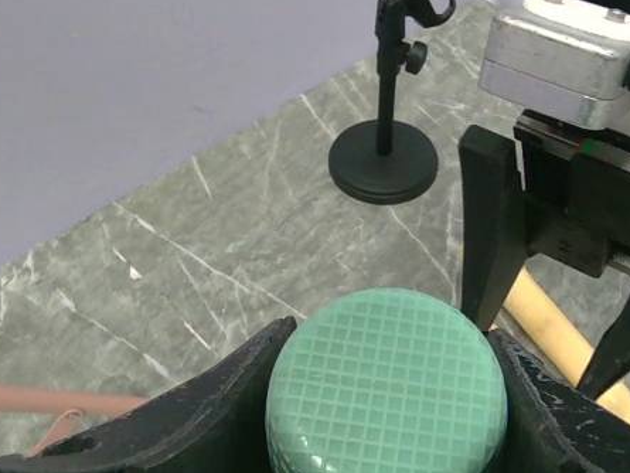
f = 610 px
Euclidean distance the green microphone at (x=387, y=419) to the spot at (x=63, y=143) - 558 mm
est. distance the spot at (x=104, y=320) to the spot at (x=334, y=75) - 393 mm
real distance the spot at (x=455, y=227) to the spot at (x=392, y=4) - 214 mm
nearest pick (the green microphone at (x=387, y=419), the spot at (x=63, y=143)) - The green microphone at (x=387, y=419)
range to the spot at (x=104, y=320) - 558 mm
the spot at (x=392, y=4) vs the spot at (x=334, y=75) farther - The spot at (x=334, y=75)
